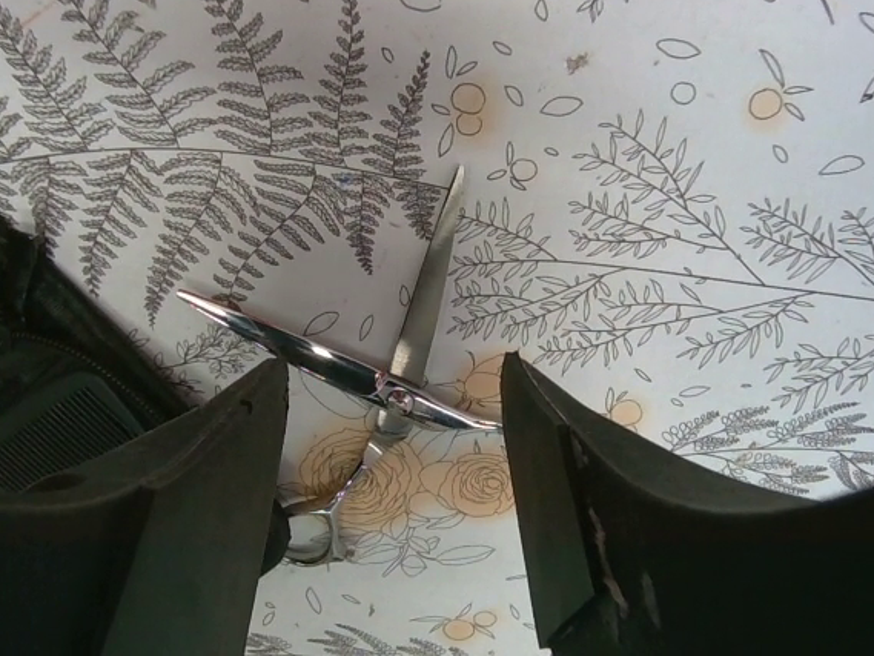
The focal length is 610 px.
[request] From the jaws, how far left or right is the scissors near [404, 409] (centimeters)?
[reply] Right by 0.3 centimetres.
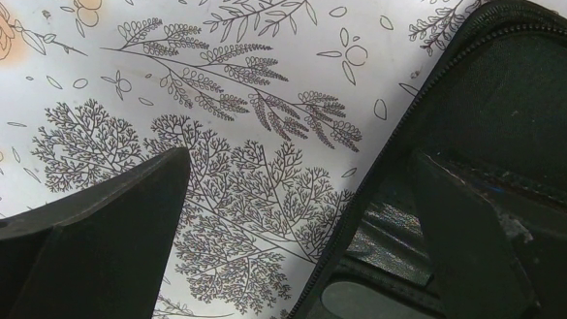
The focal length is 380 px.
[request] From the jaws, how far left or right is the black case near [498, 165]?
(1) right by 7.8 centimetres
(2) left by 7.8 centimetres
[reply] 1
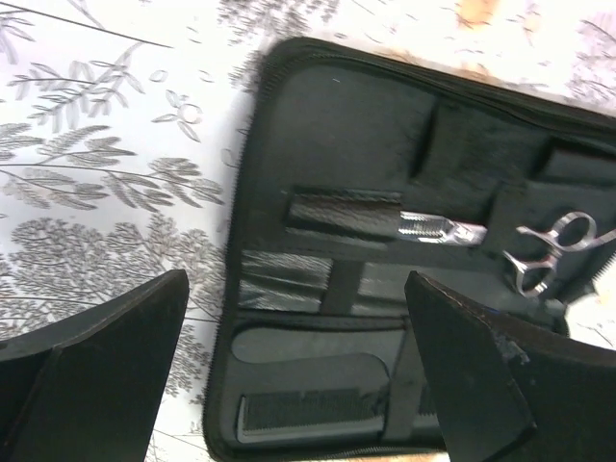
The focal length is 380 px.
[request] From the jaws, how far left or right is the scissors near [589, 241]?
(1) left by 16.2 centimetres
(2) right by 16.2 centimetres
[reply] 2
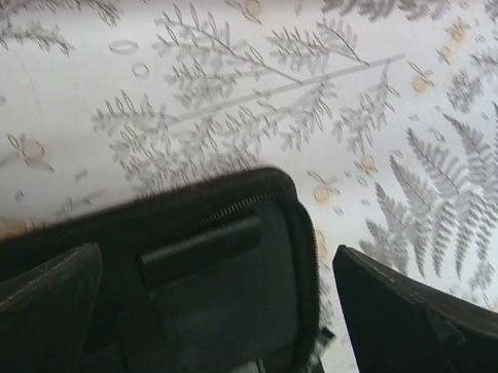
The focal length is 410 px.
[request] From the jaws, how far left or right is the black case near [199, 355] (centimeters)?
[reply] Left by 0.9 centimetres.
